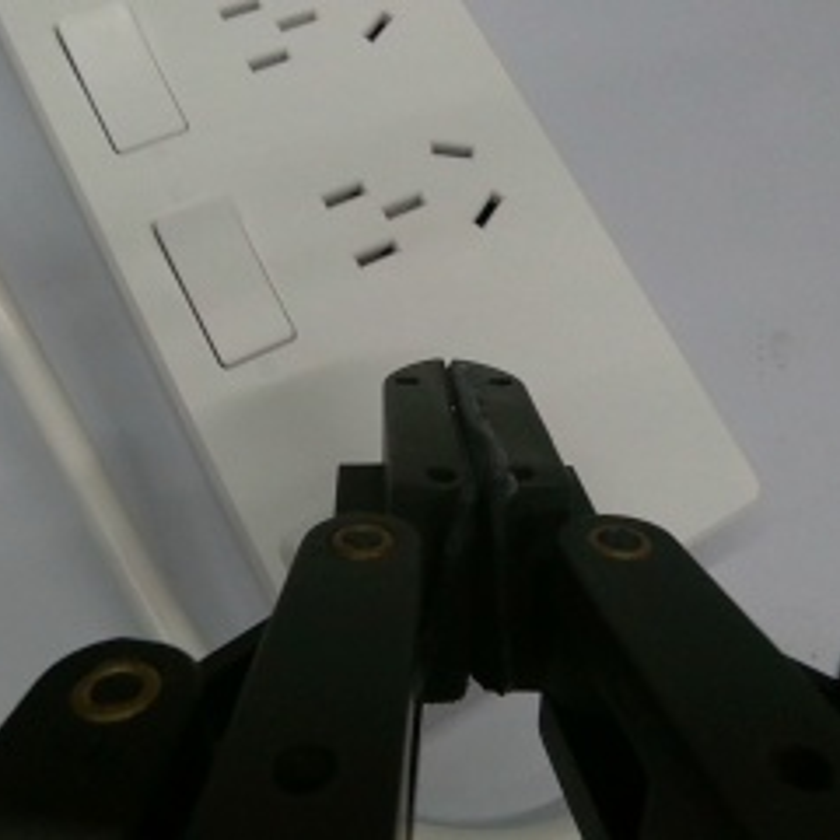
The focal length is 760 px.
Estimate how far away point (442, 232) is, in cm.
13.9
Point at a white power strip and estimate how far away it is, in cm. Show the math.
Location: (348, 225)
Endpoints: (157, 362), (558, 161)
Apparent size = sqrt((558 - 157)^2 + (362 - 161)^2) = 449 px
Actual size ≈ 8.4 cm
Distance = focal length * actual size / apparent size = 760 * 8.4 / 449 = 14.2 cm
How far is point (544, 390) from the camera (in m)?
0.134
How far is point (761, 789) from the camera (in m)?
0.048
